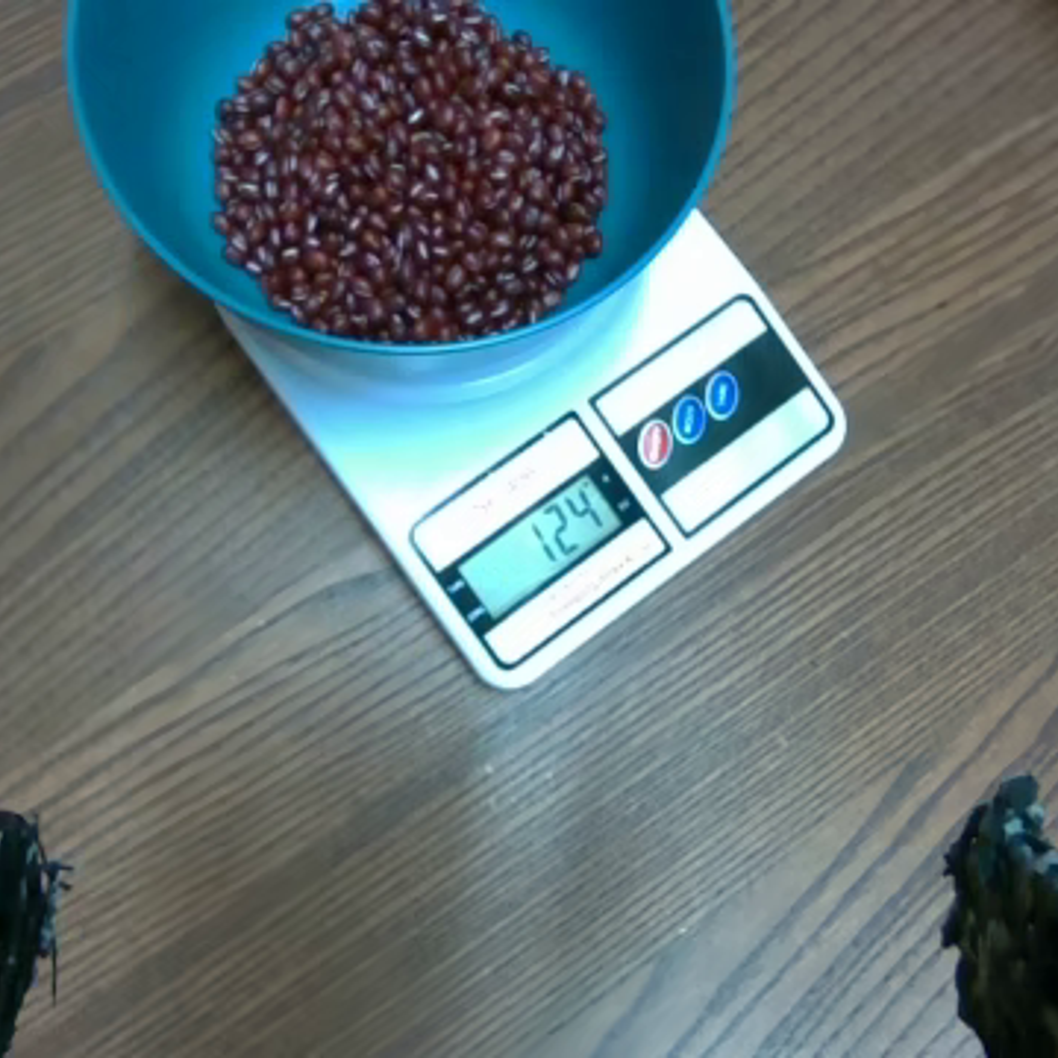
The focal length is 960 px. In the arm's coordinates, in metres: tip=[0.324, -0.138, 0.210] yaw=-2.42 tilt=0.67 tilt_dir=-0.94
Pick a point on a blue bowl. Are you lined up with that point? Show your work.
Blue bowl: at (127, 133)
Going straight down, the gripper lands at: (457, 776)
Offset right in the picture ≈ -0.091 m
Offset up in the picture ≈ 0.164 m
Picture right, in the arm's axes = (cos(yaw), sin(yaw)) = (cos(-2.42), sin(-2.42)) = (-0.751, -0.661)
Picture up, in the arm's axes = (-sin(yaw), cos(yaw)) = (0.661, -0.751)
Move = offset right × picture right + offset up × picture up = -0.091 × (-0.751, -0.661) + 0.164 × (0.661, -0.751) = (0.177, -0.063) m
New position = tip + move = (0.324, -0.138) + (0.177, -0.063) = (0.501, -0.201) m
Length of the move = √(0.177² + (-0.063)²) = 0.188 m
Lined up (within 0.02 m)? 0.188 ≥ 0.02, so no
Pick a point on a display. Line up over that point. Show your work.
Display: at (574, 530)
Going straight down, the gripper lands at: (457, 776)
Offset right in the picture ≈ 0.035 m
Offset up in the picture ≈ 0.078 m
Picture right, in the arm's axes = (cos(yaw), sin(yaw)) = (cos(-2.42), sin(-2.42)) = (-0.751, -0.661)
Picture up, in the arm's axes = (-sin(yaw), cos(yaw)) = (0.661, -0.751)
Move = offset right × picture right + offset up × picture up = 0.035 × (-0.751, -0.661) + 0.078 × (0.661, -0.751) = (0.025, -0.082) m
New position = tip + move = (0.324, -0.138) + (0.025, -0.082) = (0.349, -0.220) m
Length of the move = √(0.025² + (-0.082)²) = 0.086 m
Lined up before the move (within 0.02 m)? 0.086 ≥ 0.02, so no
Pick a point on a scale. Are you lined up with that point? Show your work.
Scale: at (759, 445)
Going straight down, the gripper lands at: (457, 776)
Offset right in the picture ≈ 0.098 m
Offset up in the picture ≈ 0.108 m
Picture right, in the arm's axes = (cos(yaw), sin(yaw)) = (cos(-2.42), sin(-2.42)) = (-0.751, -0.661)
Picture up, in the arm's axes = (-sin(yaw), cos(yaw)) = (0.661, -0.751)
Move = offset right × picture right + offset up × picture up = 0.098 × (-0.751, -0.661) + 0.108 × (0.661, -0.751) = (-0.002, -0.146) m
New position = tip + move = (0.324, -0.138) + (-0.002, -0.146) = (0.322, -0.284) m
Length of the move = √((-0.002)² + (-0.146)²) = 0.146 m
Lined up (within 0.02 m)? 0.146 ≥ 0.02, so no
